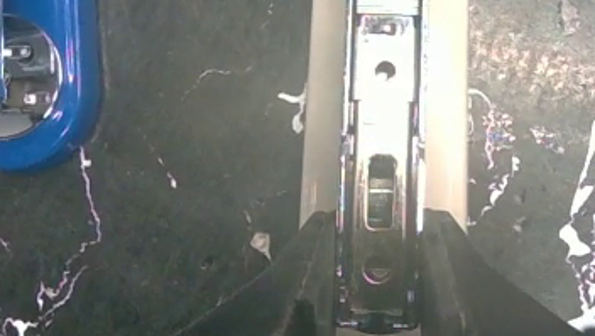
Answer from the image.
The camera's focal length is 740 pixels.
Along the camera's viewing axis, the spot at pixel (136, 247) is 17.8 centimetres out.
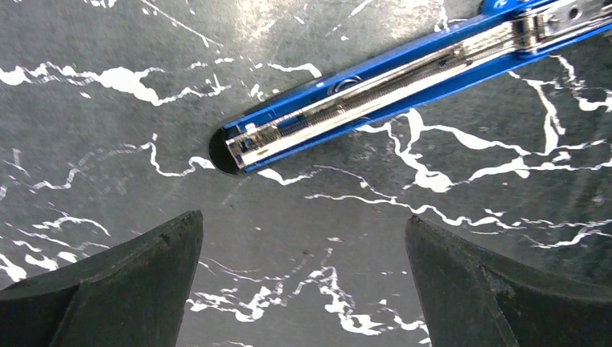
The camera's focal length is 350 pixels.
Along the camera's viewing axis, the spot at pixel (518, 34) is 14.7 centimetres out.
